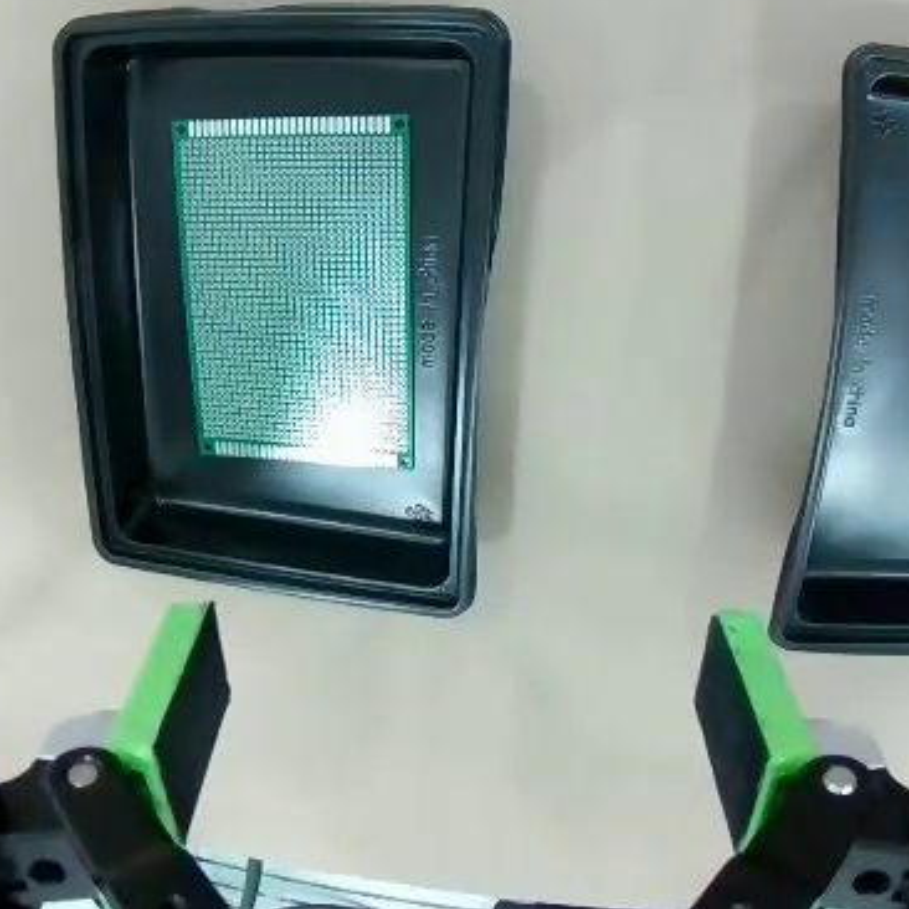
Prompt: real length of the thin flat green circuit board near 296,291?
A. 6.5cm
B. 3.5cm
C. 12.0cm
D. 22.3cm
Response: C.

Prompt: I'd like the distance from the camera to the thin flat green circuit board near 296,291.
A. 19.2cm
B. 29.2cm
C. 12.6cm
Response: B.

